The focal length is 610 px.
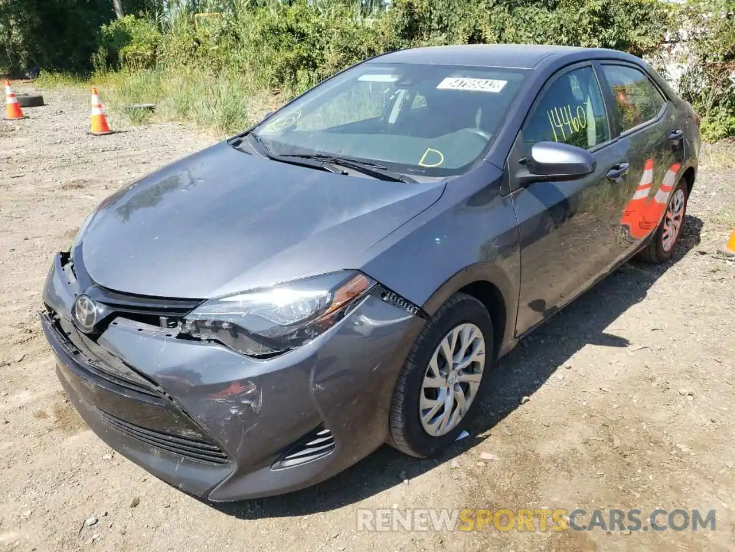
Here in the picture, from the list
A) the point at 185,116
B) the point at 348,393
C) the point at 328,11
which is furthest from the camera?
the point at 328,11

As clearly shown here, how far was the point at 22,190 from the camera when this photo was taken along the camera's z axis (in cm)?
685

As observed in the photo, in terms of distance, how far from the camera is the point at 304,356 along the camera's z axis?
2088 millimetres

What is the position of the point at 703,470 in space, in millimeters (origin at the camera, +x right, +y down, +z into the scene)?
(1500, 867, 2742)

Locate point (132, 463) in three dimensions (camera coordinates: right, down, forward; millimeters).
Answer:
(-1036, 828, 2715)

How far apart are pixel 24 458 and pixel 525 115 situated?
285 cm

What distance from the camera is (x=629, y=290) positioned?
449 cm

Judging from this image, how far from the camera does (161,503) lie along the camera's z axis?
253 cm

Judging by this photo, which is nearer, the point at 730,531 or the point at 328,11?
the point at 730,531

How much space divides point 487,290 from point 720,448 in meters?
1.34

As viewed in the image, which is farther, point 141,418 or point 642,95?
point 642,95

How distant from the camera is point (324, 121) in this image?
359 centimetres

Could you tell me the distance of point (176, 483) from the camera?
2270 mm

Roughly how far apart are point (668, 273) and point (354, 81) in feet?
9.33

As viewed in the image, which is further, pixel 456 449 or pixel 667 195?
pixel 667 195

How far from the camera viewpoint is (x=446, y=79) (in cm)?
335

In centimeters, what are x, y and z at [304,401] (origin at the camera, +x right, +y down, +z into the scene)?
(-22, 43, 211)

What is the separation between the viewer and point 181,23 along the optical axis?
54.7 feet

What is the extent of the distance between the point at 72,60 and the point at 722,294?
2210 centimetres

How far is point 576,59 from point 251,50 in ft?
37.9

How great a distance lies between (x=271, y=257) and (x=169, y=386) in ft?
1.89

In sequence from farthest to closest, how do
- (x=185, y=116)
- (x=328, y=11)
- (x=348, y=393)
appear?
1. (x=328, y=11)
2. (x=185, y=116)
3. (x=348, y=393)

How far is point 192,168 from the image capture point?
322cm
